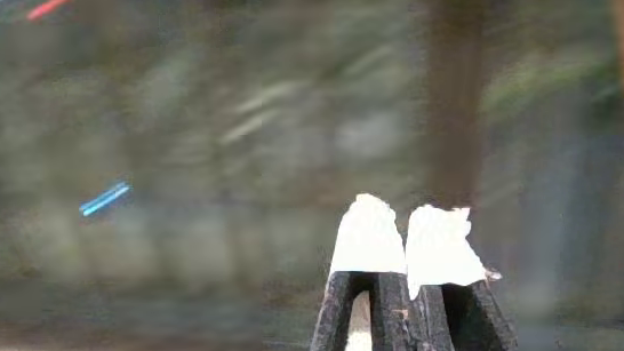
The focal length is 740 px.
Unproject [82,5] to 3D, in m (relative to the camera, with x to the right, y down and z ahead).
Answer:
(-0.271, -0.199, 0.918)

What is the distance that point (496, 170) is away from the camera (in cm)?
97.1

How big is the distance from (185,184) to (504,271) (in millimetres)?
486

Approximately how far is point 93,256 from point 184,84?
1.419 feet

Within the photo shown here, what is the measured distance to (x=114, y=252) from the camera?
4.047 ft

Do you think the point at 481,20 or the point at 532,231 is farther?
the point at 532,231

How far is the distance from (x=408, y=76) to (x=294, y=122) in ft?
0.56

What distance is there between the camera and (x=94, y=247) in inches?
48.59

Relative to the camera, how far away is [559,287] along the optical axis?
1.08 metres

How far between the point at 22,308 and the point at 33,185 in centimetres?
36.3

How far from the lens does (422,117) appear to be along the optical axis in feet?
3.04

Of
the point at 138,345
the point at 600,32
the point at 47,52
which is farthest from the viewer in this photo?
the point at 138,345

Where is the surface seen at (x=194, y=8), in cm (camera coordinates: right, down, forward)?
(-13.4, -19.0, 88.9)

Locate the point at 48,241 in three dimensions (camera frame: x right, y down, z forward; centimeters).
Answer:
(-43.8, 11.3, 124.8)

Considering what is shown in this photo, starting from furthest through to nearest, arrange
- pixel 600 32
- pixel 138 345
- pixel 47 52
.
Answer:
pixel 138 345, pixel 47 52, pixel 600 32

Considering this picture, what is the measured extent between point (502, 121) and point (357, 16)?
0.22 m

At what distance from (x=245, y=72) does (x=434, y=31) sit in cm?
24.0

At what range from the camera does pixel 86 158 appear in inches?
43.16

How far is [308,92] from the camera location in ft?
3.08

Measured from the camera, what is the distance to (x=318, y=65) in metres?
0.91

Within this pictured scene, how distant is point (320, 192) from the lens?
105.3cm
